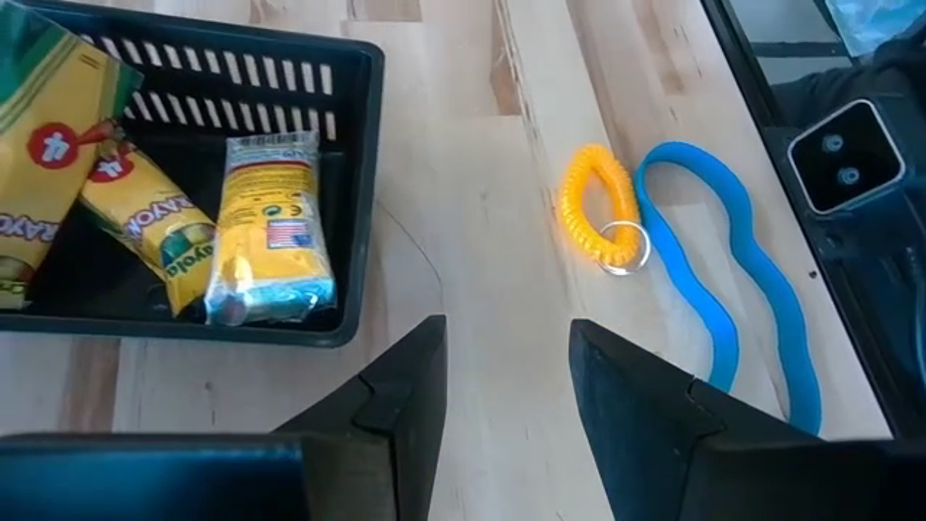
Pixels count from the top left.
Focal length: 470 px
**Question:** Of the blue strip and the black basket seen at (x=239, y=80), which is farther away from the fingertips on the gripper?
**Answer:** blue strip

**Question:** Quick one: in the image, is the blue strip right of the yellow packet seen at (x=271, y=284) or left of it?
**Answer:** right

**Question:** If the gripper picked up the yellow packet, would it bring it closer to the camera or farther from the camera to place it at the blue strip?
**Answer:** farther

**Question:** in the picture, is the yellow packet down or up relative to the blue strip?
**Answer:** down

